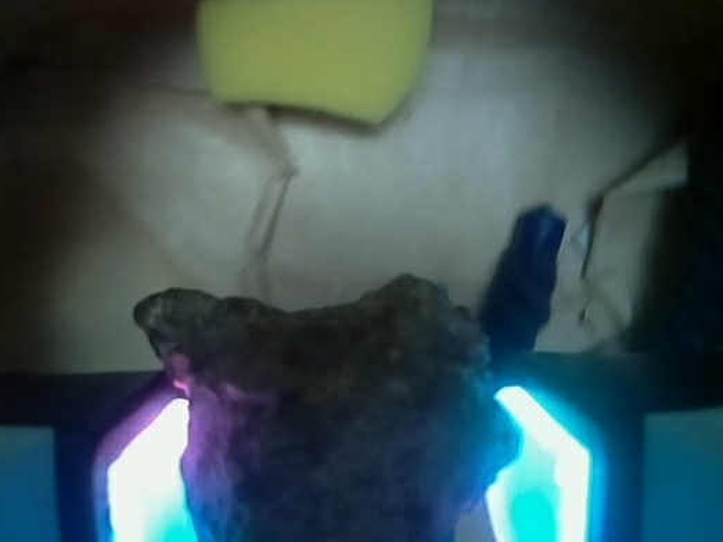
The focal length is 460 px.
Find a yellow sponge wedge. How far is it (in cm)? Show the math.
Position in the image: (319, 33)
Endpoints: (208, 76), (431, 15)
Span in the image = √((431 − 208)² + (76 − 15)²) = 231 px
True span ≈ 6.3 cm
Depth = focal length × true span / span in the image = 460 × 6.3 / 231 = 12.5 cm
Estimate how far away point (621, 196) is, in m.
0.132
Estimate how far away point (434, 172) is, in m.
0.138
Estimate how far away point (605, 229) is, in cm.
13.6
